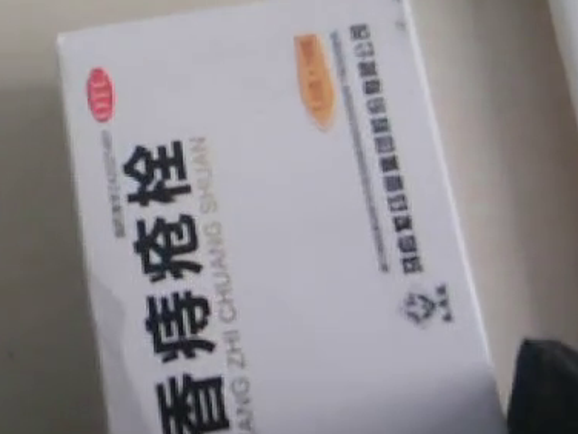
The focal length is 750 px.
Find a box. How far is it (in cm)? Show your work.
Pixel: (248, 206)
Endpoints: (95, 337), (471, 281)
Size in the image = √((471 - 95)² + (337 - 281)²) = 380 px
Real size ≈ 5.5 cm
Distance from the camera = focal length · real size / size in the image = 750 · 5.5 / 380 = 10.9 cm
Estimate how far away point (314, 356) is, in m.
0.108
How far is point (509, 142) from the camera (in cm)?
16.1
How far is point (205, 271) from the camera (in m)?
0.110
